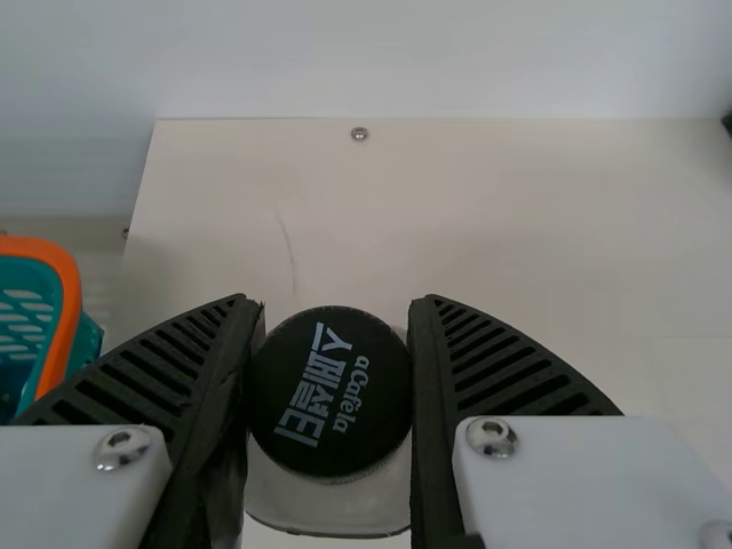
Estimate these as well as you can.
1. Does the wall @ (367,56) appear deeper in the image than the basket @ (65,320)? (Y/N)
Y
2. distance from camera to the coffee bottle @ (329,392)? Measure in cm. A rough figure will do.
10
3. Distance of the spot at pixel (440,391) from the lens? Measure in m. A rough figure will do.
0.09
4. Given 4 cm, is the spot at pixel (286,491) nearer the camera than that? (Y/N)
N
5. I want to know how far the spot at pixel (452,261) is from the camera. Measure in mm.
319
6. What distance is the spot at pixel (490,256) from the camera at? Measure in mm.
322
